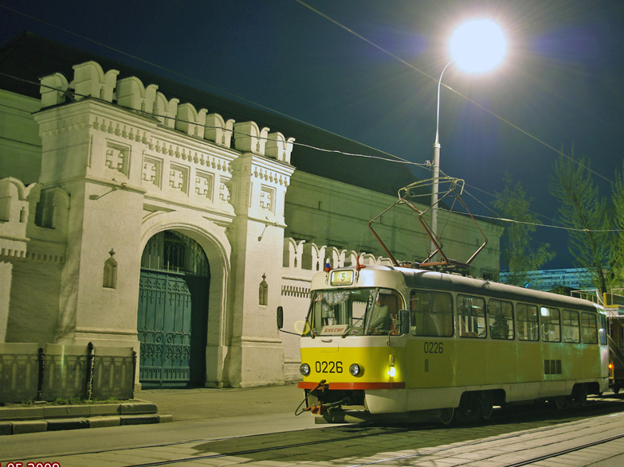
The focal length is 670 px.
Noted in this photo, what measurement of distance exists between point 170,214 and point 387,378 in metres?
11.6

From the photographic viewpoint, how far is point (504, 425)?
45.4 ft

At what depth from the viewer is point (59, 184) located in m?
19.7

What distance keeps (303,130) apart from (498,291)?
25.8 metres

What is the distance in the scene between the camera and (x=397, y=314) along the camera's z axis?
40.5 ft

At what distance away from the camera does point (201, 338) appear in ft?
75.7

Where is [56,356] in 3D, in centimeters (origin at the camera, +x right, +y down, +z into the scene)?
(-537, 260, 1442)

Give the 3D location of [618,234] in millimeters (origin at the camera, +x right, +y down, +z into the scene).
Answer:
(16711, 44, 35659)

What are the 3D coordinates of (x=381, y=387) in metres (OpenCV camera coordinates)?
(1.24, 2.75, 11.90)

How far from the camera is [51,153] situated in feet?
66.2

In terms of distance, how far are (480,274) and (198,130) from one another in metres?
25.5

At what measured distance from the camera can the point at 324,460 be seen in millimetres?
9091

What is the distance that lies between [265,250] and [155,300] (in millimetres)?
4402

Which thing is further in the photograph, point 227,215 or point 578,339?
point 227,215

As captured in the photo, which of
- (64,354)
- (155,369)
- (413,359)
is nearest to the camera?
(413,359)

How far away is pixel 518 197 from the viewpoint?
36644 mm

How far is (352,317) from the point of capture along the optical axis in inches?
494

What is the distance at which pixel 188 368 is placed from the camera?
22.5 m

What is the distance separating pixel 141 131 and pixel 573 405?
14949mm

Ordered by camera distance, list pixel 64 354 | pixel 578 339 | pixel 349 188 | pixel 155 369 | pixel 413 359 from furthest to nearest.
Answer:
1. pixel 349 188
2. pixel 155 369
3. pixel 578 339
4. pixel 64 354
5. pixel 413 359

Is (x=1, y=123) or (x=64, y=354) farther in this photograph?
(x=1, y=123)

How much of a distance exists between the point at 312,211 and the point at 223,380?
13.4 m

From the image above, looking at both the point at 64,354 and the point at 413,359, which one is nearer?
the point at 413,359
